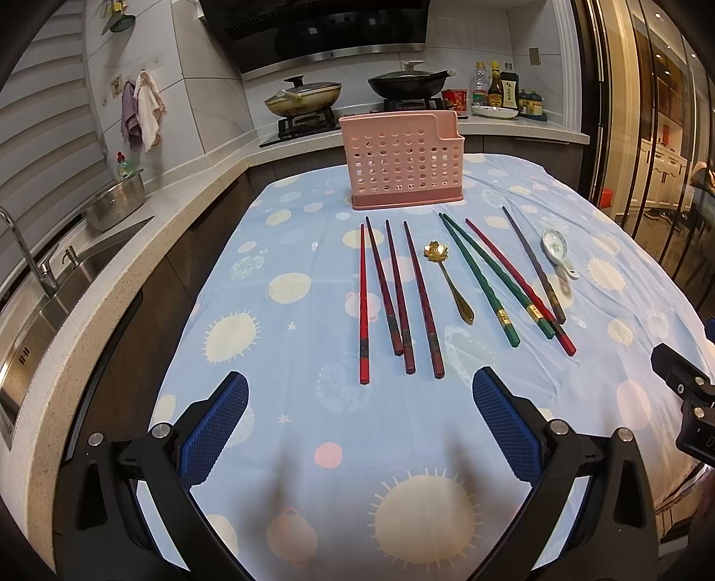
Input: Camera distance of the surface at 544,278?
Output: Approximately 25 cm
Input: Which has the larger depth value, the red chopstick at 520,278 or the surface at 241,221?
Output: The surface at 241,221
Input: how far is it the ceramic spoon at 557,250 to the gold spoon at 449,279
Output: Approximately 16 cm
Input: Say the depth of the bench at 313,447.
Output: Approximately 17 cm
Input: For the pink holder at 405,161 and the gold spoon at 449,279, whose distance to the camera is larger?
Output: The pink holder
